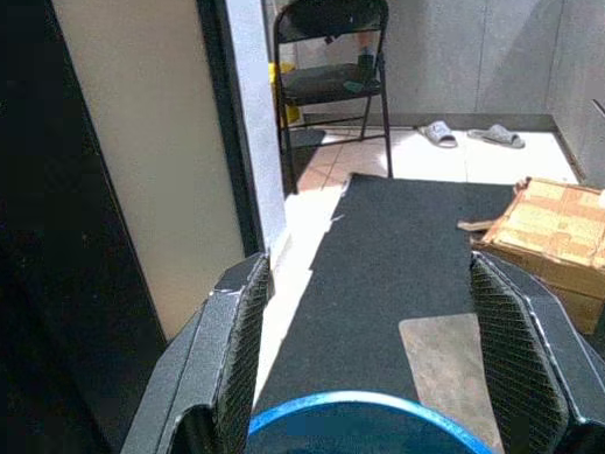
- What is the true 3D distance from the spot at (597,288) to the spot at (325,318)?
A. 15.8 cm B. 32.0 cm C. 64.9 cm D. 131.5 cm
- C.
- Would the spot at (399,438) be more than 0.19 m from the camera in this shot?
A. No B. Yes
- B.
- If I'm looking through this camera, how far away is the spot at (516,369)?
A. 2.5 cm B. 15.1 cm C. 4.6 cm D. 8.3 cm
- D.
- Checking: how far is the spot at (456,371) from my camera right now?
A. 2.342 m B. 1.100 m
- B.
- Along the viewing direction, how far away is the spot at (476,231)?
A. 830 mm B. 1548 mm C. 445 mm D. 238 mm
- B.
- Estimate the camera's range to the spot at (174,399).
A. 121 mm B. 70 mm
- B.
